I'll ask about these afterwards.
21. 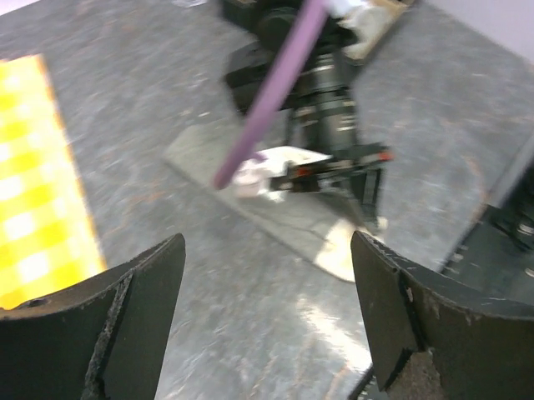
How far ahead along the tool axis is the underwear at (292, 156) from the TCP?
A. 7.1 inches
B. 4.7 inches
B.
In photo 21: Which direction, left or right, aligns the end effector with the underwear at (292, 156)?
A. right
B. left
A.
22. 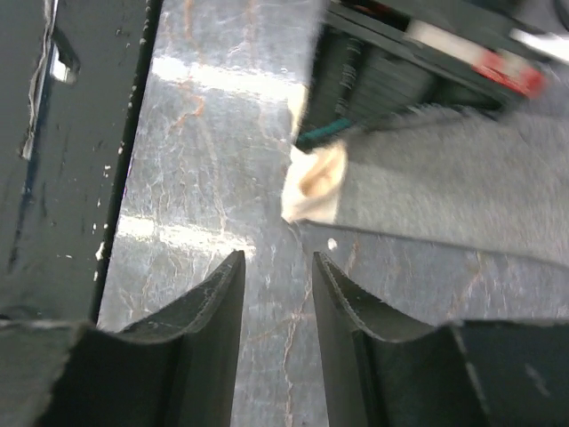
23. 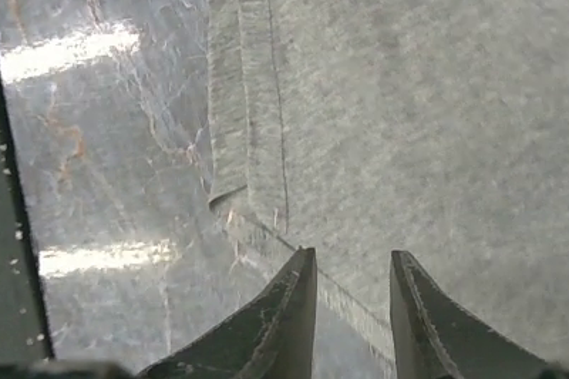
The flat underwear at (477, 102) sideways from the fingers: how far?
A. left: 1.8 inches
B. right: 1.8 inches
B.
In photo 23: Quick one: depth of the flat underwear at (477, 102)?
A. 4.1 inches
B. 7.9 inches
B.
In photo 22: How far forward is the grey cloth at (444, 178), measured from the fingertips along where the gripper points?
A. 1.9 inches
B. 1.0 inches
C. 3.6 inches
C.
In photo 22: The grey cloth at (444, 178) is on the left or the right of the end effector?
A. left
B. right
B.
